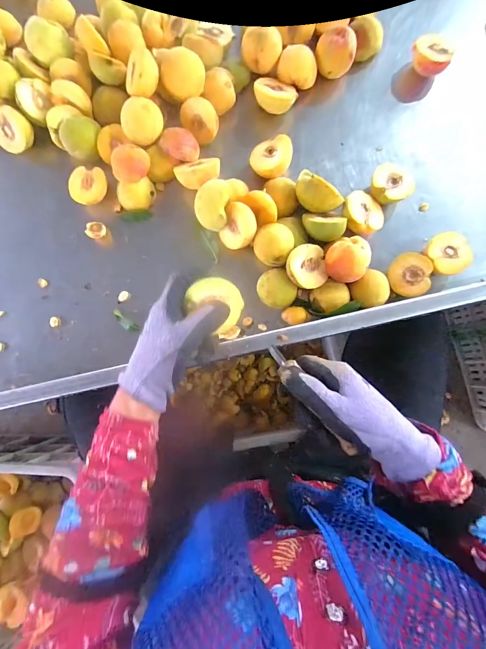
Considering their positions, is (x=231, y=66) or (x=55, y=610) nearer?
(x=55, y=610)

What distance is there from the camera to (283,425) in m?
0.583

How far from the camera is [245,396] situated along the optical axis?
0.613 m

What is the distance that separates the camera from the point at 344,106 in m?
0.481

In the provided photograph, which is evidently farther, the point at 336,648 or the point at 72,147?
the point at 72,147

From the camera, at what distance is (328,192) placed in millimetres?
404

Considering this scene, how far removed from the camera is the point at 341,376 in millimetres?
304

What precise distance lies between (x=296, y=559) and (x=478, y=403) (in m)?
0.737

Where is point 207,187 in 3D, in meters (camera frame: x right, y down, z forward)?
(-0.047, -0.181, 0.413)

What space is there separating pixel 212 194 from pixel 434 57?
39.0 centimetres

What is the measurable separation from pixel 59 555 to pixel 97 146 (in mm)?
497

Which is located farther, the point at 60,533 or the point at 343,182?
the point at 343,182

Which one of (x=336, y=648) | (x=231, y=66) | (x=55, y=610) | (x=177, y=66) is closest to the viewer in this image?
(x=336, y=648)

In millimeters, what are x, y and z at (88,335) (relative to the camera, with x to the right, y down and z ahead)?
(-225, 16, 453)

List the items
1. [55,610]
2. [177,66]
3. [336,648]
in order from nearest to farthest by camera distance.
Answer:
[336,648]
[55,610]
[177,66]

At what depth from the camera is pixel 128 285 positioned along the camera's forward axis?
46.2 centimetres

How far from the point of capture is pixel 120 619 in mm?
260

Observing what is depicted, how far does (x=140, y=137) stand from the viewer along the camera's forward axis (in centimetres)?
44.1

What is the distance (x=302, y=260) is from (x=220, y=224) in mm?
123

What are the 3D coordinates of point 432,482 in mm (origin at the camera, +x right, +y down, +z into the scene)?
(169, 141, 278)

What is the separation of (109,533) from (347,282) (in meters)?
0.382

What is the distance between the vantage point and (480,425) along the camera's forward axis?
77.5cm

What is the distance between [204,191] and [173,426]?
1.468 feet
